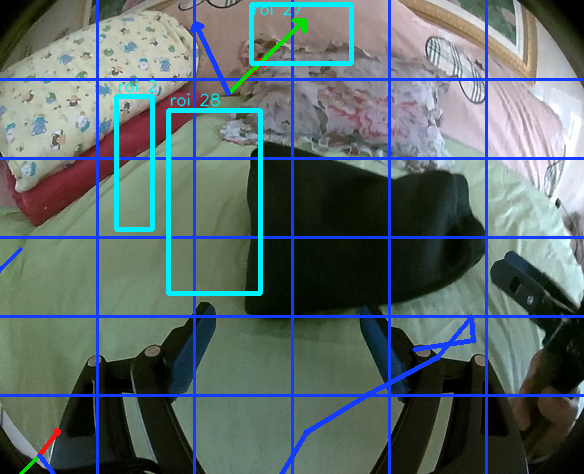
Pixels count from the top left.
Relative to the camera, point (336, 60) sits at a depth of 31 cm.
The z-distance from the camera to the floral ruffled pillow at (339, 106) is 32 cm.
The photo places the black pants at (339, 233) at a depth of 15 cm.
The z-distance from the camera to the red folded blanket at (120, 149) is 28 cm.
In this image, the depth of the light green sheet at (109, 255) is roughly 18 cm.
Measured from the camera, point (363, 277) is 14 cm away.
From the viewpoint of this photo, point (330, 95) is 32 cm away.
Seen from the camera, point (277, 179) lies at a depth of 17 cm.
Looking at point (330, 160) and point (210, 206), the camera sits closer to point (330, 160).
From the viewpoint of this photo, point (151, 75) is 30 cm away.
